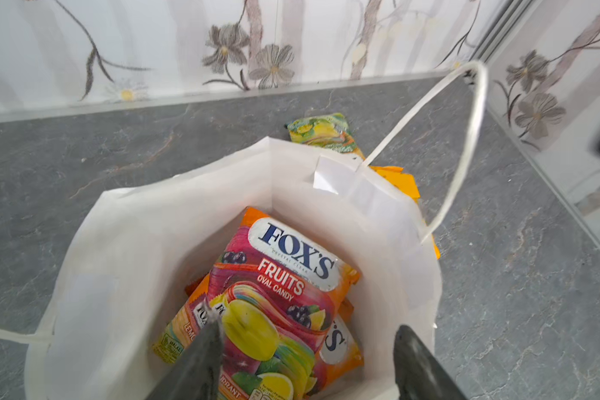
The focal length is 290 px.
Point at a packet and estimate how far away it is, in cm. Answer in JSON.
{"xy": [277, 285], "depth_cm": 25.9}
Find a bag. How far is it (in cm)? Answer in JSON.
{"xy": [154, 233], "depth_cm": 23.6}
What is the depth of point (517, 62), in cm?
73.7
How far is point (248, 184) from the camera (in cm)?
26.4
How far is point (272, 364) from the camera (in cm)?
23.0
